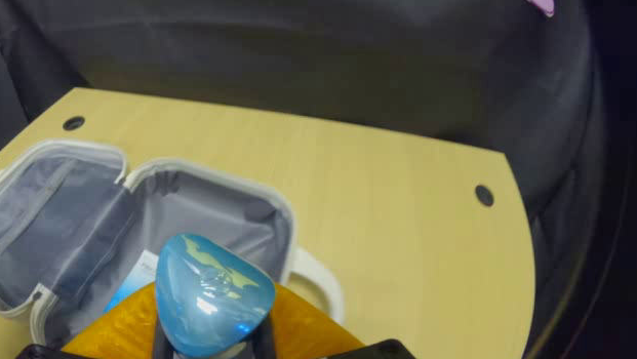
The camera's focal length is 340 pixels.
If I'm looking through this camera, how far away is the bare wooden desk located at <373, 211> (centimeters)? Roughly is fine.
47

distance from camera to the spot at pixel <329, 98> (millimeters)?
633

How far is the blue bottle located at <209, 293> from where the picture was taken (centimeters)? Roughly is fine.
10

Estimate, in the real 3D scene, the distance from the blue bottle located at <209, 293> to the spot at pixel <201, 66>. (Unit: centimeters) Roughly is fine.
61

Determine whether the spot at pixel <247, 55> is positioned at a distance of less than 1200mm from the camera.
yes

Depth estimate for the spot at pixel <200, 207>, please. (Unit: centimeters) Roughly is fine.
39

